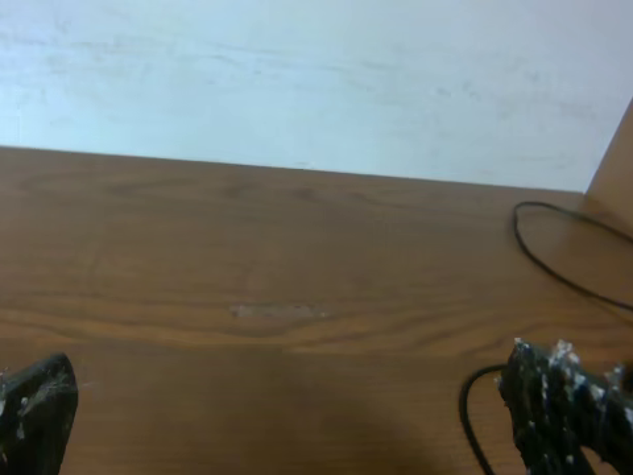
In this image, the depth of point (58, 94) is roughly 52.8 centimeters.
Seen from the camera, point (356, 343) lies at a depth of 34.8 centimeters.
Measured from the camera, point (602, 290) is 47.3 centimeters away.
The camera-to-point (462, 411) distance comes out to 30.6 centimeters.
